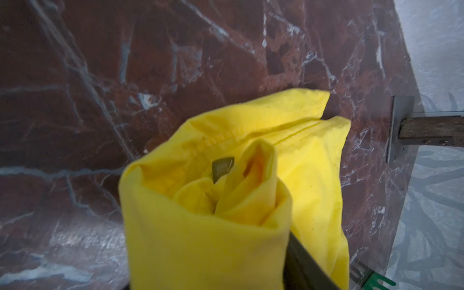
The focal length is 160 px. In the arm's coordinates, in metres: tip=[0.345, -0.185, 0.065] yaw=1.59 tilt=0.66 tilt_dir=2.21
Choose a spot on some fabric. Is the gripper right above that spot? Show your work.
Fabric: pixel (176, 251)
Where the gripper would land: (197, 201)
Error right in the image: about -0.036 m
Error up in the image: about 0.019 m, after correcting for the viewing angle (in raw pixels, the point is below the landing spot)
Image right, in the arm's axes = (cos(yaw), sin(yaw)) = (cos(1.59), sin(1.59)) = (-0.019, 1.000)
Image up, in the arm's axes = (-sin(yaw), cos(yaw)) = (-1.000, -0.019)
Move = error right * image right + error up * image up = -0.036 * (-0.019, 1.000) + 0.019 * (-1.000, -0.019) = (-0.018, -0.036) m
New position = tip + move = (0.345, -0.185) + (-0.018, -0.036) = (0.327, -0.221) m
Length of the move = sqrt((-0.018)^2 + (-0.036)^2) = 0.040 m
Lined up (within 0.02 m)? 0.040 >= 0.02, so no
